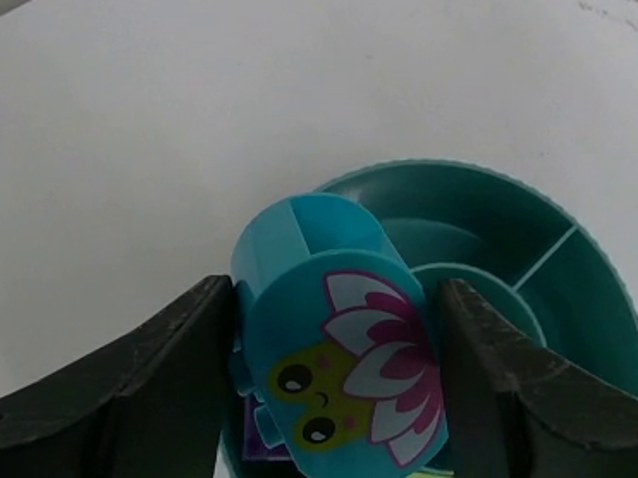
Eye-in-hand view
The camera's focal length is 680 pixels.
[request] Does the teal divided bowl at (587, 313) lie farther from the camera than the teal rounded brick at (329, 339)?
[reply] yes
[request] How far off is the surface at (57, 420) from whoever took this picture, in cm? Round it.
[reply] 8cm
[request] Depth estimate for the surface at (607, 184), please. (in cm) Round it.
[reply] 34cm
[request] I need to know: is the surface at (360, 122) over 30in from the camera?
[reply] no
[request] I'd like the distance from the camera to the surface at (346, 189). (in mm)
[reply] 245mm
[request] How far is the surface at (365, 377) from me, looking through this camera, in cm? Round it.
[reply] 14cm
